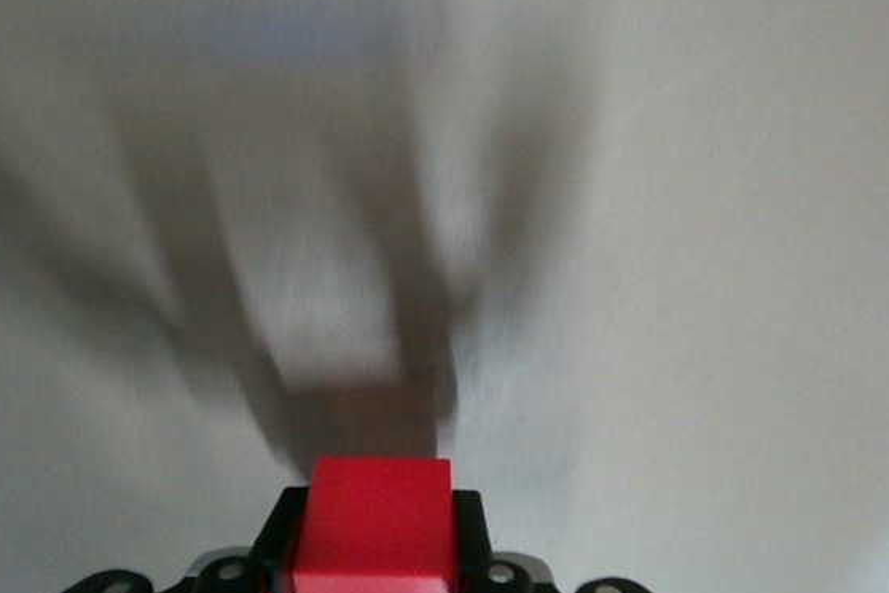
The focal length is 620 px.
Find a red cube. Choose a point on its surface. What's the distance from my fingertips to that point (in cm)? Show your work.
Where the fingertips would meet: pixel (380, 551), depth ≈ 16.4 cm
Red cube: pixel (376, 549), depth ≈ 12.7 cm
Ahead = object depth - fingertip depth = 12.7 - 16.4 = -3.7 cm
Right of the fingertips ≈ 0.2 cm
Down from the fingertips ≈ -1.5 cm
Total distance = √(ahead² + right² + down²) = √((-3.7)² + 0.2² + (-1.5)²) = 4.0 cm
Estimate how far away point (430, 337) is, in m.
0.153
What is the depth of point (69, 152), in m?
0.122
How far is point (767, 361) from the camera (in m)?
0.162
